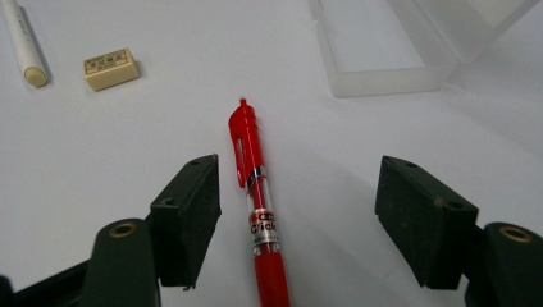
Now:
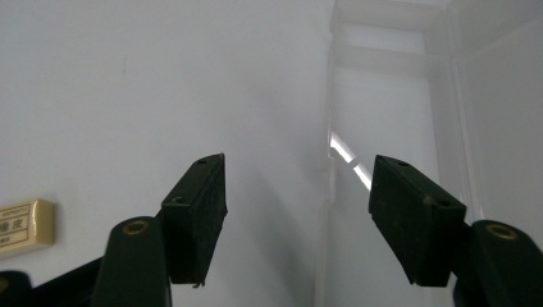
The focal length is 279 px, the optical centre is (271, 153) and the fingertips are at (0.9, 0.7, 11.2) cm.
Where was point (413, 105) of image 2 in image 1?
out of view
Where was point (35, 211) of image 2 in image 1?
[128, 53]
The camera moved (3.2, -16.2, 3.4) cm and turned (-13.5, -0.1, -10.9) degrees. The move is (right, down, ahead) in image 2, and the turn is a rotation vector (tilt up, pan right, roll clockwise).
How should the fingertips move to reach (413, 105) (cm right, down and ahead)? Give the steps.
Match in image 1: out of view, so can't triangulate
Depth by eye ≈ 17.6 cm
Right of the camera = (x - centre x) * depth / focal length = (413 - 271) * 17.6 / 279 = 9.0 cm
Down from the camera = (y - centre y) * depth / focal length = (105 - 153) * 17.6 / 279 = -3.0 cm
From the fingertips = (right, down, depth) - fingertips = (9.0, -3.0, 17.6) - (0.9, 0.7, 11.2) = (8.1, -3.7, 6.4) cm
Between the fingers? no
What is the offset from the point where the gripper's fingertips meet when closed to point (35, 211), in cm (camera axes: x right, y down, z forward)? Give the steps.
Match in image 1: (128, 53)
Lens distortion: small
Corrected for the turn = (128, 53) rotated by (13.5, 0.1, 10.9) degrees = (140, -60)
Shift in y = -60 - 211 = -271 px
Pixels from centre = -60 - 153 = -213 px
Depth = (focal length * move down - pixels from centre * move ahead) / shift = (279 * (-16.2) - (-213) * 3.4) / (-271) = (-4519.8 - (-724.2)) / (-271) = -3795.6 / (-271) = 14.0 cm
Right of the camera ≈ -12.0 cm
Down from the camera ≈ 3.0 cm
From the fingertips = (right, down, depth) - fingertips = (-12.0, 3.0, 14.0) - (0.9, 0.7, 11.2) = (-12.9, 2.3, 2.8) cm
Between the fingers? no
